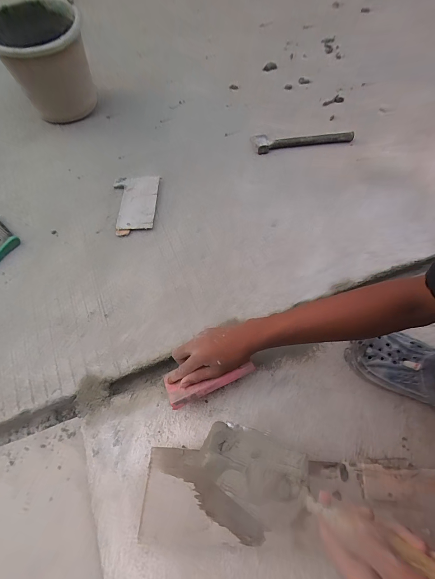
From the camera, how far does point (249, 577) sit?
335 mm

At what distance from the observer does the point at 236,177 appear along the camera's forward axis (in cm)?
71.5

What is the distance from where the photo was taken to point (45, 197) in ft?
2.33

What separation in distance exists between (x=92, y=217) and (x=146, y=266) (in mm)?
201

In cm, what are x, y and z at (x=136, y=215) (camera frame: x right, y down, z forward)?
(-19.7, -17.5, 66.5)

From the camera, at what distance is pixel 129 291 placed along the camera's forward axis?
582mm

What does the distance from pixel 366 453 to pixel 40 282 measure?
28.23 inches

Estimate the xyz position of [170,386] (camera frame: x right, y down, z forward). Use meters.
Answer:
(-0.083, 0.172, 0.451)

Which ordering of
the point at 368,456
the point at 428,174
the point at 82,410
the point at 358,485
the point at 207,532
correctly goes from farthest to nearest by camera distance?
the point at 428,174
the point at 82,410
the point at 368,456
the point at 358,485
the point at 207,532

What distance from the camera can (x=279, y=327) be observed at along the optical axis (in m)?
0.41

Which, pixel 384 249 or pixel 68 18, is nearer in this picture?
pixel 384 249

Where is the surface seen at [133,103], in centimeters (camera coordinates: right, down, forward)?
(-25.1, -54.5, 84.6)

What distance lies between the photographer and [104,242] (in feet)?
2.09

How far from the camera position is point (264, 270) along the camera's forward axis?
2.002ft

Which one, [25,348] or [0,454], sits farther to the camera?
[25,348]

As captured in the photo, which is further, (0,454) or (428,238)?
(428,238)

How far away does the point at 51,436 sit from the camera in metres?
0.45

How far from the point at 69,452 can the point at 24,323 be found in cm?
27.7

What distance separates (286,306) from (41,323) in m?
0.51

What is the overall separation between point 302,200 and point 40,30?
88.2 centimetres

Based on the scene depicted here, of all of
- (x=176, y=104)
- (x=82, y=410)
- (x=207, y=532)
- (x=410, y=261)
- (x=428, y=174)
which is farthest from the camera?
(x=176, y=104)

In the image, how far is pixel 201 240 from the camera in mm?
646

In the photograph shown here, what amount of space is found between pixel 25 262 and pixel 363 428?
771 mm
